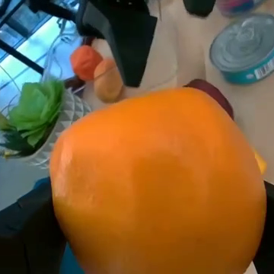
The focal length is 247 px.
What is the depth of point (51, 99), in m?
0.343
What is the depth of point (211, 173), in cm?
6.2
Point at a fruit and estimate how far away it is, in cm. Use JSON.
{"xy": [157, 179], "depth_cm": 6.2}
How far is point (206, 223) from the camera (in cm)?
6.1
